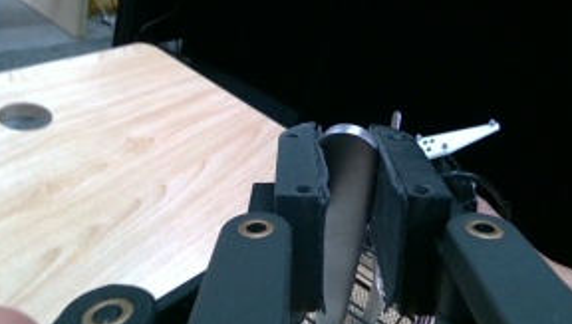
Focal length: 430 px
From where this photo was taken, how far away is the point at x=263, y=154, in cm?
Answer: I'd estimate 54.2 cm.
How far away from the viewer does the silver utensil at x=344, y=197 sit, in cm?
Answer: Its depth is about 10.9 cm.
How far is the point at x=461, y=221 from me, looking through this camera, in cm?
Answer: 7.4 cm from the camera.
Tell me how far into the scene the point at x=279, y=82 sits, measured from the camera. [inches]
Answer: About 55.8 in.
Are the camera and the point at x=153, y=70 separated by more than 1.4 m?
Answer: Nope.
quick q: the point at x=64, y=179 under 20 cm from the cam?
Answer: Nope.
